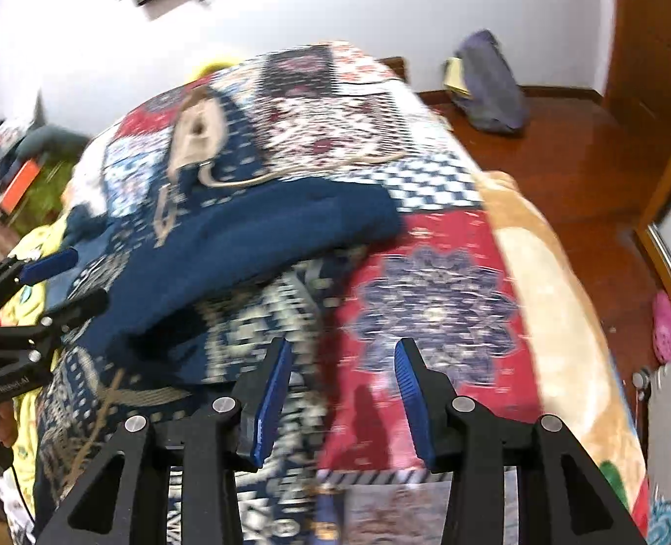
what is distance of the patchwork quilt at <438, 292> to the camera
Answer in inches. 8.2 in
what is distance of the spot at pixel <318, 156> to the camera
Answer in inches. 15.2 in
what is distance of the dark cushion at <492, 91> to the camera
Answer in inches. 38.3 in
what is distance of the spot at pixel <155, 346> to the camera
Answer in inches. 8.9 in
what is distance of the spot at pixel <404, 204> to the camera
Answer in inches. 10.7 in
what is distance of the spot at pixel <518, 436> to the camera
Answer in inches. 2.5 in
